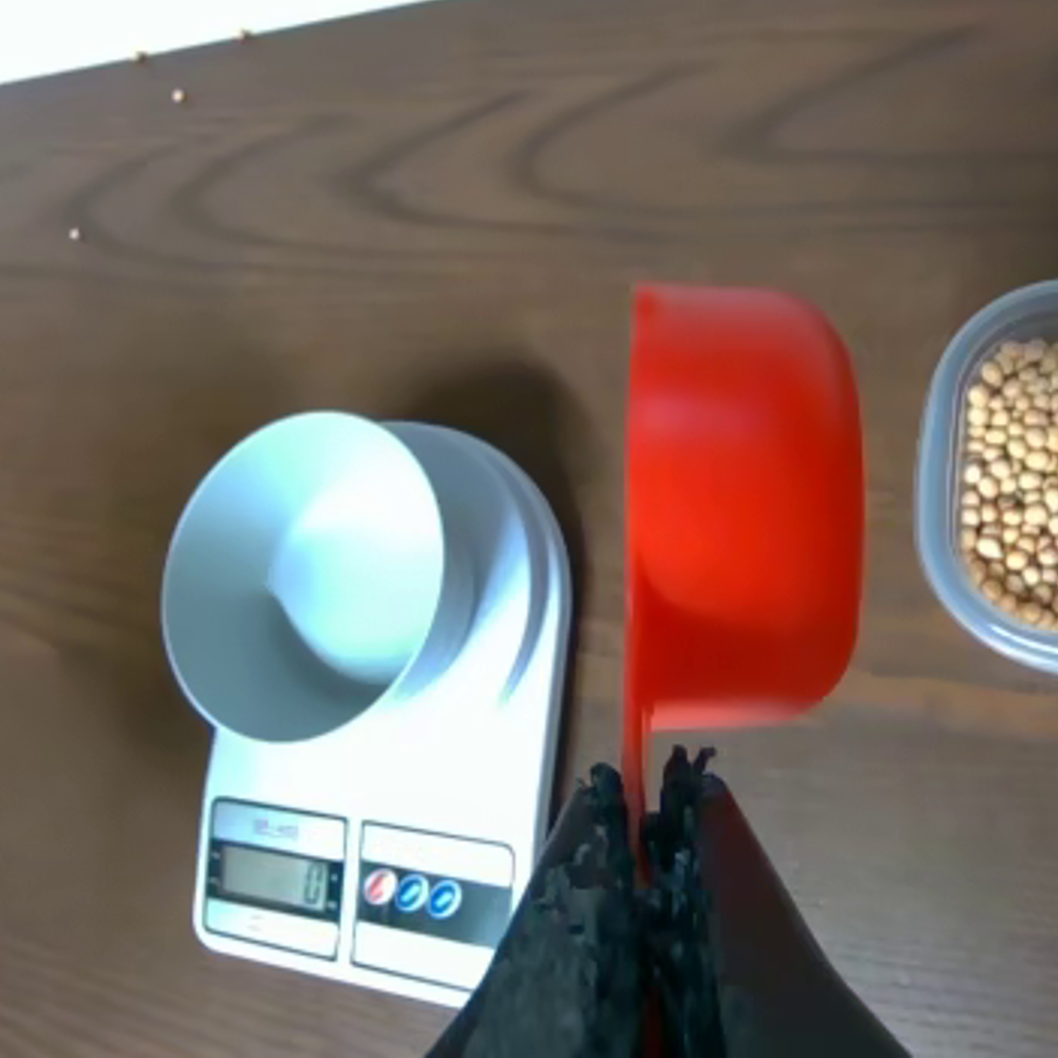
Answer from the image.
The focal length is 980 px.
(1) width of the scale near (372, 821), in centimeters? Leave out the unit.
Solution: 13.5
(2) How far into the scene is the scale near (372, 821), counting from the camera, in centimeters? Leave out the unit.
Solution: 38.1
